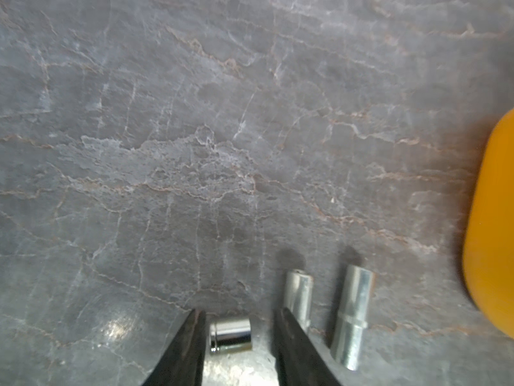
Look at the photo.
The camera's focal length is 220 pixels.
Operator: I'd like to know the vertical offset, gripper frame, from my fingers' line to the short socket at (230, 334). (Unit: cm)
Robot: down 1.9 cm
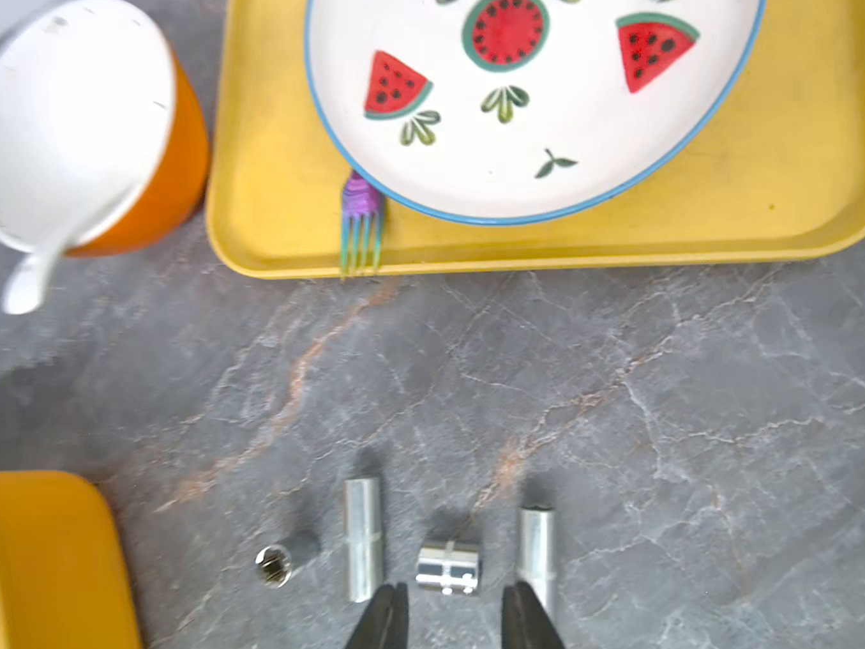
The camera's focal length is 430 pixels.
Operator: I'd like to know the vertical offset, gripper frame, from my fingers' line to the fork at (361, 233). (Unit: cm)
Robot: up 4.5 cm
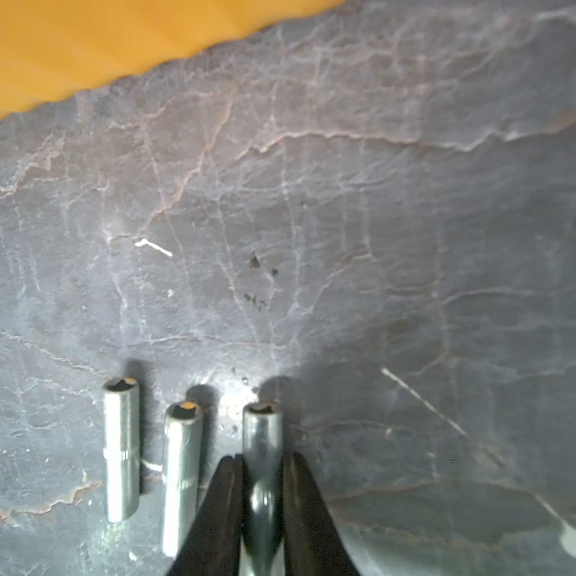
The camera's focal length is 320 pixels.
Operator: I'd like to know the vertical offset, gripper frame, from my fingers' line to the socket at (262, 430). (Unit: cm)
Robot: up 1.5 cm
